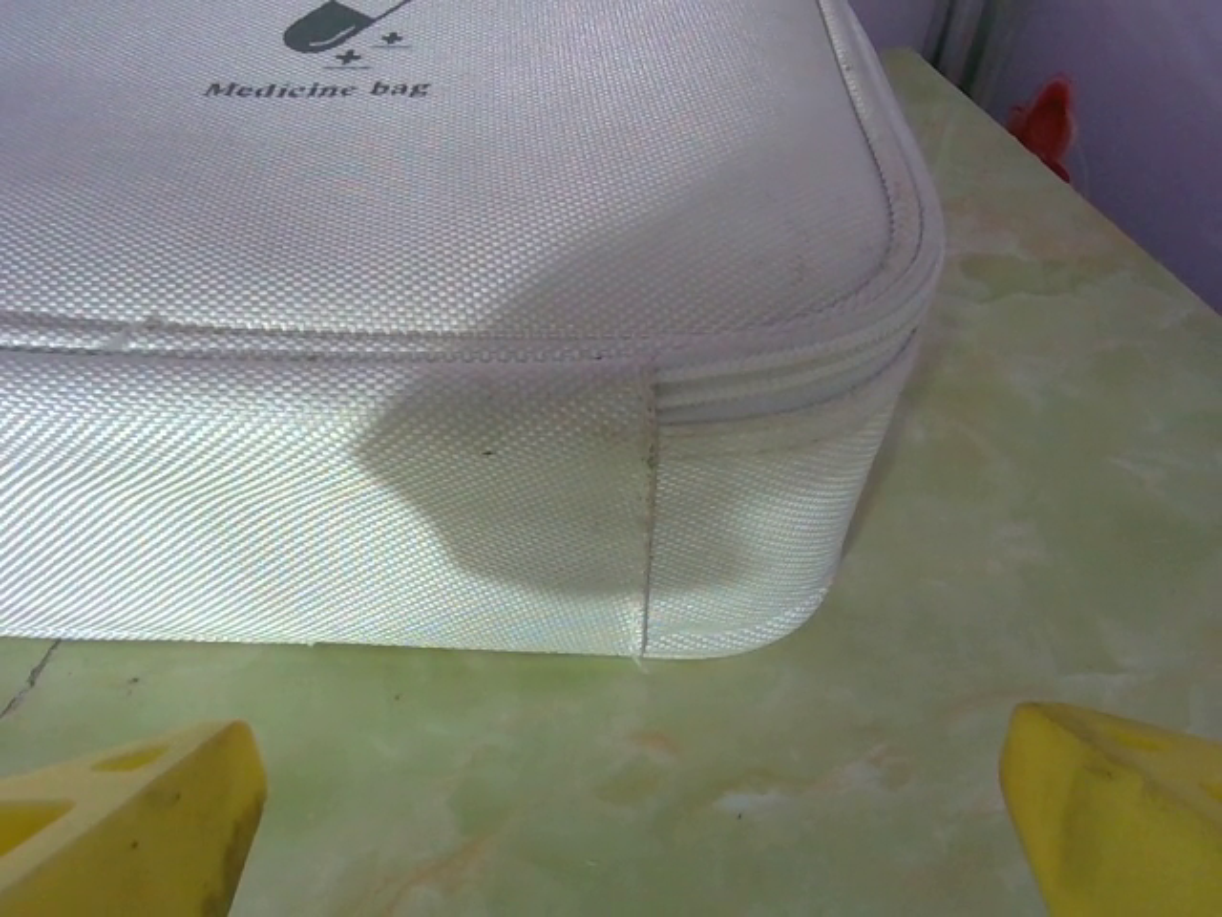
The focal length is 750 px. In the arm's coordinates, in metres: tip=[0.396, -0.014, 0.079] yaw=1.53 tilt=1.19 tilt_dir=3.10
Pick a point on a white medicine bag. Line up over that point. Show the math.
White medicine bag: at (440, 285)
Going straight down, the gripper lands at: (633, 891)
Offset right in the picture ≈ -0.029 m
Offset up in the picture ≈ 0.066 m
Picture right, in the arm's axes = (cos(yaw), sin(yaw)) = (cos(1.53), sin(1.53)) = (0.041, 0.999)
Picture up, in the arm's axes = (-sin(yaw), cos(yaw)) = (-0.999, 0.041)
Move = offset right × picture right + offset up × picture up = -0.029 × (0.041, 0.999) + 0.066 × (-0.999, 0.041) = (-0.067, -0.026) m
Target = tip + move = (0.396, -0.014) + (-0.067, -0.026) = (0.329, -0.040) m
Distance to move = √((-0.067)² + (-0.026)²) = 0.072 m
Lined up already (within 0.02 m)? 0.072 ≥ 0.02, so no
